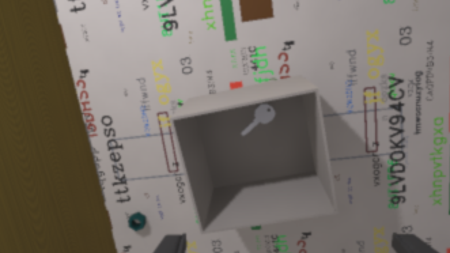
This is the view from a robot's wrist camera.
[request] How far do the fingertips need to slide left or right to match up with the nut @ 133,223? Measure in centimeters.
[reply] Left 14.6 cm.
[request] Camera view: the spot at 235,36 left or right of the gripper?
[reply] Left.
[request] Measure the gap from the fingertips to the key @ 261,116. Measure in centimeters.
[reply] 23.8 cm.
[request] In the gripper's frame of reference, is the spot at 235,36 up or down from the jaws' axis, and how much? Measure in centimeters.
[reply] Up 6.9 cm.
